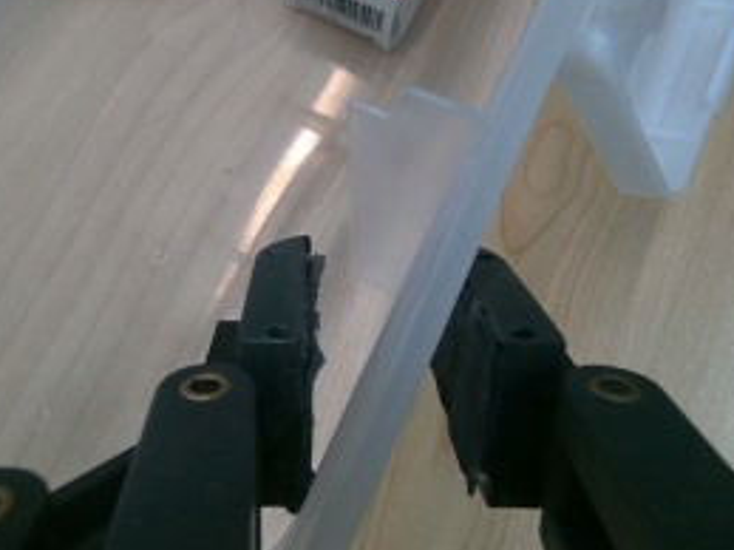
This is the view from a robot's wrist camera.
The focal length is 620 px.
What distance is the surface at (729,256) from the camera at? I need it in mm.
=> 178 mm
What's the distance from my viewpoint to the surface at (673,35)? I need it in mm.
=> 129 mm
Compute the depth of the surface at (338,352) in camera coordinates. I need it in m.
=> 0.165 m
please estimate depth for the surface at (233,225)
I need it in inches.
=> 6.8 in
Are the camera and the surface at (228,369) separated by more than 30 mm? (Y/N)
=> Y
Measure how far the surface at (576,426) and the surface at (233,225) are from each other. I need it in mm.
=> 123 mm
